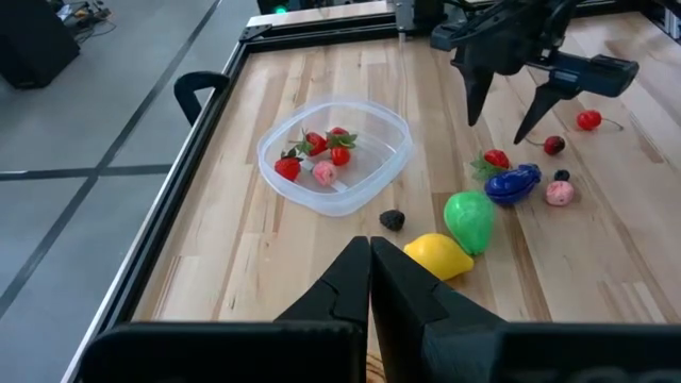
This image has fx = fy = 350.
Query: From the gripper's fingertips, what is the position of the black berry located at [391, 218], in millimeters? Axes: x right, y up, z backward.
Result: (43, -7, -272)
